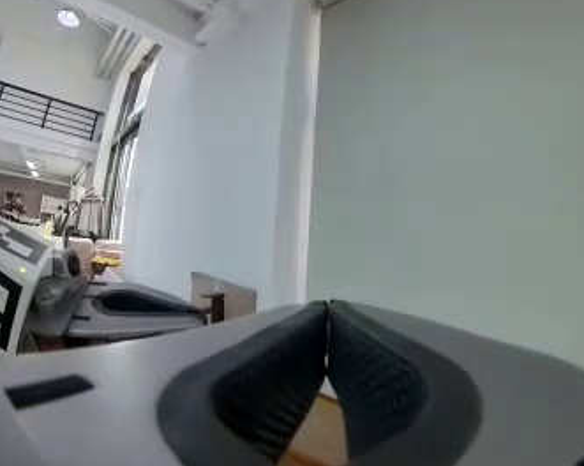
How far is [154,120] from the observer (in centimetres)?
244.0

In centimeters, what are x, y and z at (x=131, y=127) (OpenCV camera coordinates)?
(-290.5, -172.1, 418.3)

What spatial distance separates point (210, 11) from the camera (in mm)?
1693

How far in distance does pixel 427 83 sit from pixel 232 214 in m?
1.096

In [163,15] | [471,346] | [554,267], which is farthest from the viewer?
[163,15]

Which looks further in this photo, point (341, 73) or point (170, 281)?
point (170, 281)

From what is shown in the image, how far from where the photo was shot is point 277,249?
1.142m

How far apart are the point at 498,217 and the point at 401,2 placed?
113.3 centimetres

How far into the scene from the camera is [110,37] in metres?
4.781

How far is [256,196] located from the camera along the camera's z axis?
1219 mm

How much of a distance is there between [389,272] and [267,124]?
34.11 inches

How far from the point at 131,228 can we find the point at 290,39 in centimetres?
229.5

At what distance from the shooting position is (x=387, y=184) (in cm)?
101.6

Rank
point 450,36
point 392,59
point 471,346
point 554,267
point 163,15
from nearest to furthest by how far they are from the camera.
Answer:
point 471,346, point 554,267, point 450,36, point 392,59, point 163,15

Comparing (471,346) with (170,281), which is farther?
(170,281)

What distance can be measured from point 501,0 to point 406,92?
0.606 m

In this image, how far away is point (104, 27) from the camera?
444.4cm

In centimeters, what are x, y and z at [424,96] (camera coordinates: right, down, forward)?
(53.6, -54.2, 89.8)

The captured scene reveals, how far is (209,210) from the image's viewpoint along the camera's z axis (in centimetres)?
150.1

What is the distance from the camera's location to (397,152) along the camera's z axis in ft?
3.228

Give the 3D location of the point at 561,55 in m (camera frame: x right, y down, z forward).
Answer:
(0.965, -0.584, 0.523)

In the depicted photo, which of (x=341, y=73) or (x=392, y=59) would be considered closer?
(x=392, y=59)

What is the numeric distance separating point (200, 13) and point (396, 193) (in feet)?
7.434
